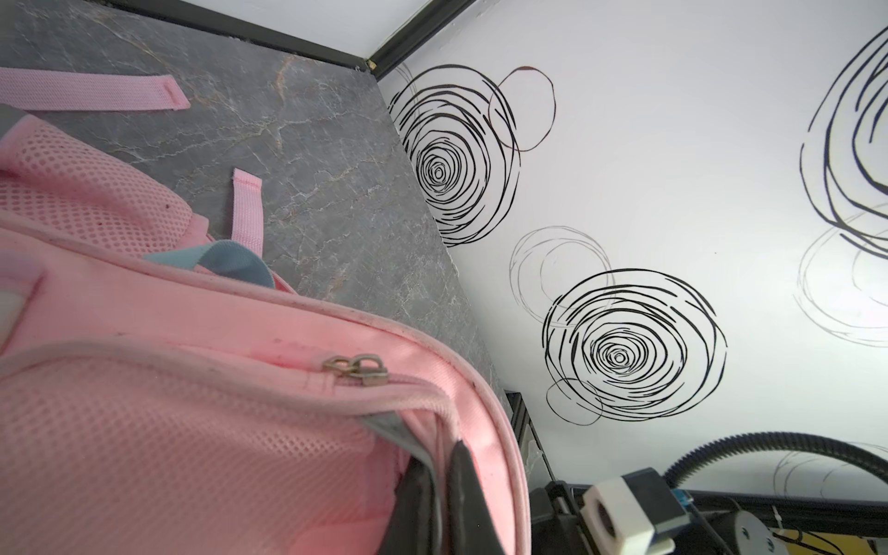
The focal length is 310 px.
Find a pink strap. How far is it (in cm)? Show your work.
Position in the image: (112, 91)
Edge pixels: (93, 110), (95, 74)
Size in the image = √((95 - 93)² + (110 - 74)²) = 36 px
True size ≈ 2.8 cm
Depth = focal length × true size / size in the image = 310 × 2.8 / 36 = 24.1 cm
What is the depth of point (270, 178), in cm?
33.5
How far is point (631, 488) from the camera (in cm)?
20.0
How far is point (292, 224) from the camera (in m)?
0.34
